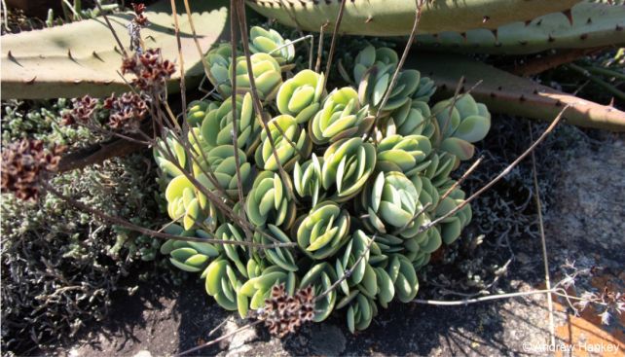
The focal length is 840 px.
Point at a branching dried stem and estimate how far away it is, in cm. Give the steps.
Position in the image: (152, 231)
Opposite edges: (43, 188), (296, 244)
Size in pixels = √((296 − 43)² + (244 − 188)²) = 259 px
Real size ≈ 21.2 cm
Depth = focal length × real size ÷ size in pixels = 840 × 21.2 ÷ 259 = 68.8 cm
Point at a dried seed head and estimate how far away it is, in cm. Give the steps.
Position in the image: (287, 310)
Opposite edges: (265, 322), (313, 296)
Size in pixels = √((313 − 265)² + (322 − 296)²) = 55 px
Real size ≈ 4.1 cm
Depth = focal length × real size ÷ size in pixels = 840 × 4.1 ÷ 55 = 62.6 cm
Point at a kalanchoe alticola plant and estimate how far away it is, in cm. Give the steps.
Position in the image: (315, 185)
Opposite edges: (169, 214), (488, 129)
Size in pixels = √((488 − 169)² + (214 − 129)²) = 330 px
Real size ≈ 31.4 cm
Depth = focal length × real size ÷ size in pixels = 840 × 31.4 ÷ 330 = 79.9 cm
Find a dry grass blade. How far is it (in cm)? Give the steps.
Position in the image: (543, 243)
Opposite edges: (530, 123), (553, 344)
Size in pixels = √((553 − 530)² + (344 − 123)²) = 222 px
Real size ≈ 23.4 cm
Depth = focal length × real size ÷ size in pixels = 840 × 23.4 ÷ 222 = 88.5 cm
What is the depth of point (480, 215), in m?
0.903
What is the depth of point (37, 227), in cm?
85.1
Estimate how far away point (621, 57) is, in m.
1.089
